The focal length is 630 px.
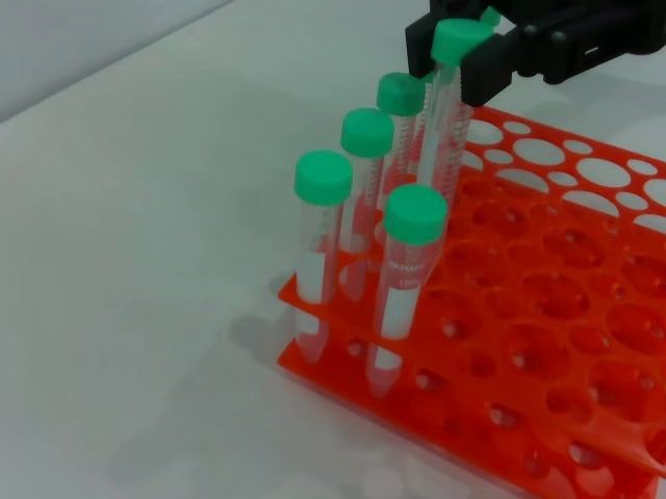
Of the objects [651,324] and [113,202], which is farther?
[113,202]

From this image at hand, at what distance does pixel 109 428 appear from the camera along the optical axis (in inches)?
10.56

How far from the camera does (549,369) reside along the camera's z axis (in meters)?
0.272

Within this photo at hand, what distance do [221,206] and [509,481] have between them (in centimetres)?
22.0

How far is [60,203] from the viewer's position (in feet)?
1.218

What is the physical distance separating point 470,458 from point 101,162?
283 millimetres

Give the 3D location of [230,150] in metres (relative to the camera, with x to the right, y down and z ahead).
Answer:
(-0.064, -0.068, 0.423)

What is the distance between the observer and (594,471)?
0.261m

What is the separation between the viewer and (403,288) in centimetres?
22.9

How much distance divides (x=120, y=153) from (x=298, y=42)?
20.6 cm

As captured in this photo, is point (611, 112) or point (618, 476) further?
point (611, 112)

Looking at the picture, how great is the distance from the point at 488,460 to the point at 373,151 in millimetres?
135

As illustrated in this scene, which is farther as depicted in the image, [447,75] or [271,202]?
[271,202]

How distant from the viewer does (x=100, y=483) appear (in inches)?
9.84

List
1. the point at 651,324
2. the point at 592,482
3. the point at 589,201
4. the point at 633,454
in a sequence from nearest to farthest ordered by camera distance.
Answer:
the point at 633,454 < the point at 592,482 < the point at 651,324 < the point at 589,201

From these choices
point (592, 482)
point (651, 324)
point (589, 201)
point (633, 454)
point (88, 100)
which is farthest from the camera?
point (88, 100)

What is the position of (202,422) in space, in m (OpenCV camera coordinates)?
(-0.053, 0.073, 0.273)

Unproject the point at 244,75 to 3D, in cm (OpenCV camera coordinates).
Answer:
(-6.4, -13.8, 49.5)

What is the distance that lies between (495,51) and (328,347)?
14.8cm

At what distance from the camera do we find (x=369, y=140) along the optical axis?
0.791ft

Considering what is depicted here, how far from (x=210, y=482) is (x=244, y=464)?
1.5 cm

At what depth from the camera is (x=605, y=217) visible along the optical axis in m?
0.327

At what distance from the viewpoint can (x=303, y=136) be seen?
1.446ft
